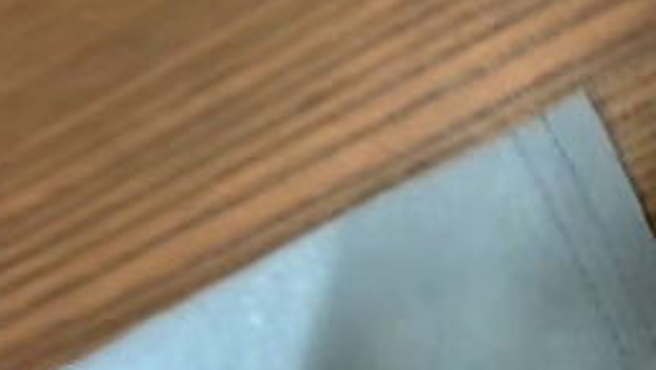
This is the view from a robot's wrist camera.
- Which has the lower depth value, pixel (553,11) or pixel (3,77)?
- pixel (553,11)
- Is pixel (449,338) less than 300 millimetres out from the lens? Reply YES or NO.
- YES
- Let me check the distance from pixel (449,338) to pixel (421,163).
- about 33 millimetres
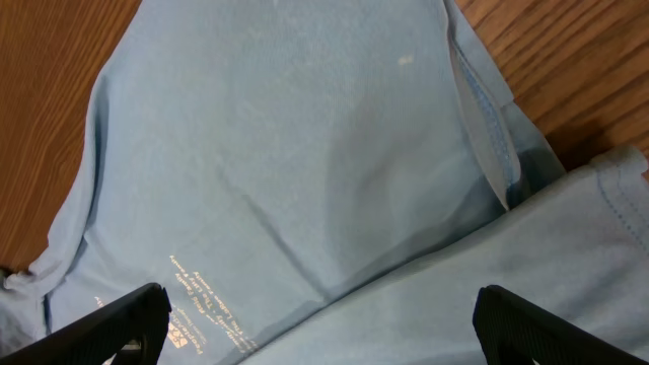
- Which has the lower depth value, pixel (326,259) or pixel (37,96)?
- pixel (326,259)
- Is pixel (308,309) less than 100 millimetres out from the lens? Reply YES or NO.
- NO
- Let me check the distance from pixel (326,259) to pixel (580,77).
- about 158 millimetres
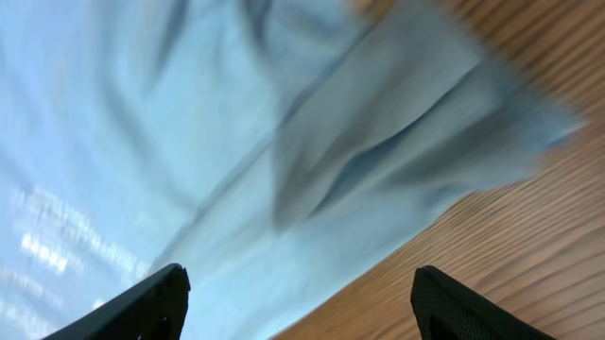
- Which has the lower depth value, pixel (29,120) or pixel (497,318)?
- pixel (497,318)
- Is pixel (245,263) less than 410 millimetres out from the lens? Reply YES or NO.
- YES
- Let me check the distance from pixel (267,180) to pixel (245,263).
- about 71 millimetres
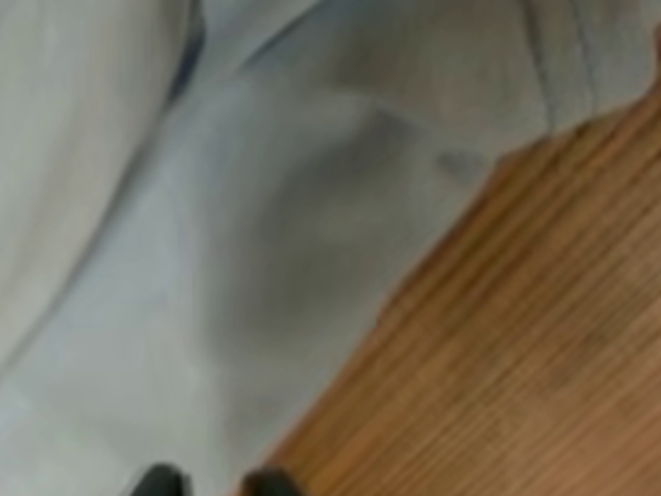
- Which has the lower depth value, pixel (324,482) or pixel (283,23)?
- pixel (283,23)
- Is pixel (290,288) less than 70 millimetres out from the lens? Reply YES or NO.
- NO
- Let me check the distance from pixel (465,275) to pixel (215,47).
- about 68 millimetres
